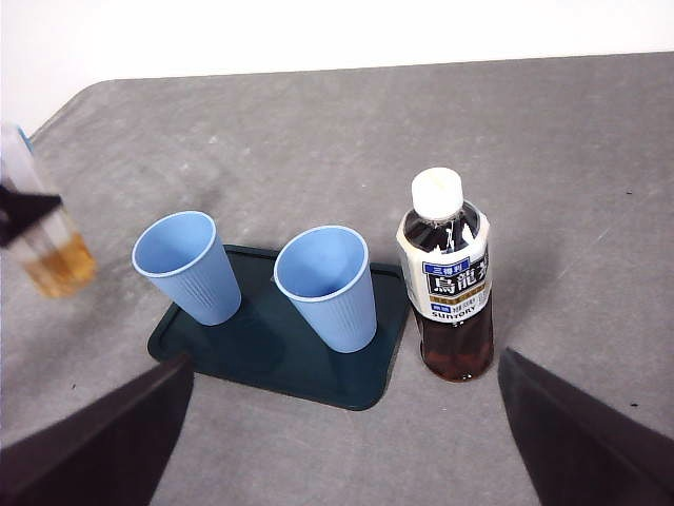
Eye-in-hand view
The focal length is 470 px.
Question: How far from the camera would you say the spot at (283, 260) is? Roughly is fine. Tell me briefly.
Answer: Roughly 419 mm.

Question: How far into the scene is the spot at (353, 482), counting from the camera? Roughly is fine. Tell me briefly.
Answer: Close to 385 mm.

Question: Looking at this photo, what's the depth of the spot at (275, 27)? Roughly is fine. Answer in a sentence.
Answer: It's 784 mm away.

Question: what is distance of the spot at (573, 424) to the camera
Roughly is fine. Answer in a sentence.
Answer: I'd say 87 mm.

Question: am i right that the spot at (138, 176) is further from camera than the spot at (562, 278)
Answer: Yes.

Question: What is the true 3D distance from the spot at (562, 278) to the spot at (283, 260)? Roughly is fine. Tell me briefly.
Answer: About 270 mm.

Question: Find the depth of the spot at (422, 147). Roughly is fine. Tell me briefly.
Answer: Depth: 636 mm.

